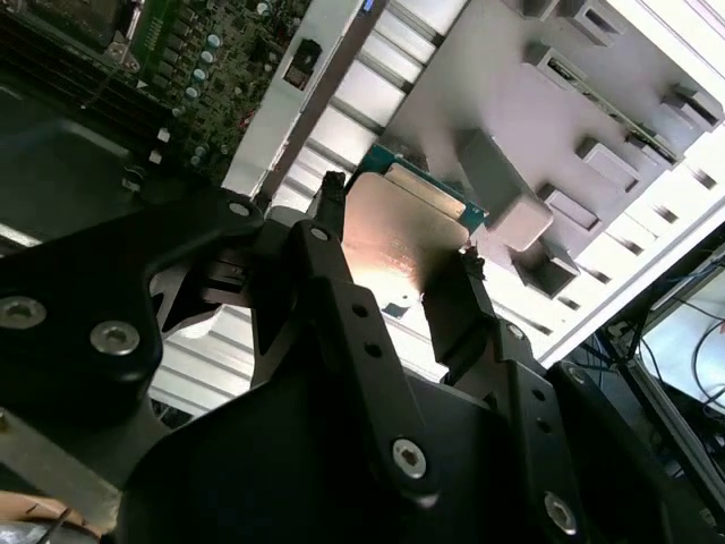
<question>how far away is the surface at (556,503) from the camera in this shot
I need it in inches. Reply in plain English.</question>
<answer>2.7 inches.</answer>
<question>What is the direct line distance between the surface at (634,111) and the surface at (556,503) in inches? Reply in plain English.</question>
<answer>I get 14.7 inches.</answer>
<question>Give an estimate of the distance between the surface at (574,58) and the surface at (630,380). I need it in inches. Reply in plain English.</question>
<answer>41.6 inches or so.</answer>
<question>From the camera's point of view, is the surface at (370,121) or the surface at (568,478) farther away? Reply in plain English.</question>
<answer>The surface at (370,121) is further.</answer>
<question>Taking the surface at (574,58) as the closer one, how much farther is the surface at (630,380) in inches? Reply in plain English.</question>
<answer>My estimate is 31.6 inches.</answer>
